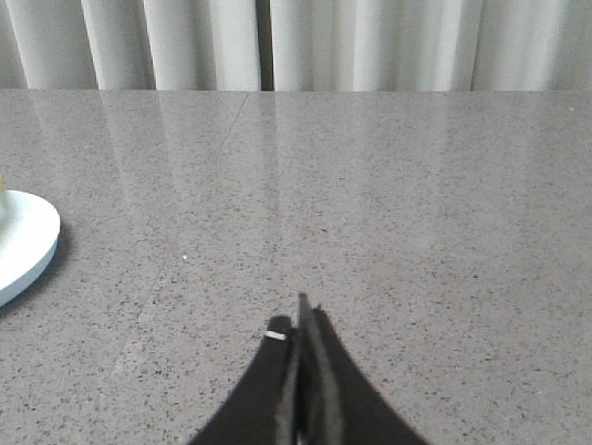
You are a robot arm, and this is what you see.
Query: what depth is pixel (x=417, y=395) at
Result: About 314 mm from the camera.
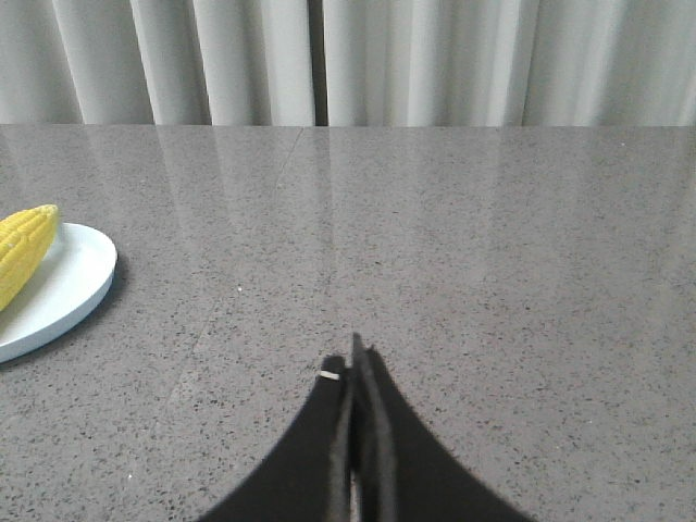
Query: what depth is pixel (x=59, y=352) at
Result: About 368 mm from the camera.
